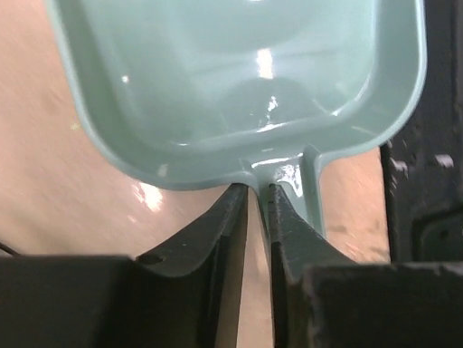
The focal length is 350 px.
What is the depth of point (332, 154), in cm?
15.6
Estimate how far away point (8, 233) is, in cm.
15.2
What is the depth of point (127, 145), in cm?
15.1
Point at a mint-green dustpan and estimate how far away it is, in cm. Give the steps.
Pixel: (246, 48)
Opposite edges: (66, 72), (424, 72)
Apparent size = 424 − 66 = 358 px
Actual size ≈ 15.0 cm
Distance = focal length × actual size ÷ apparent size = 350 × 15.0 ÷ 358 = 14.7 cm
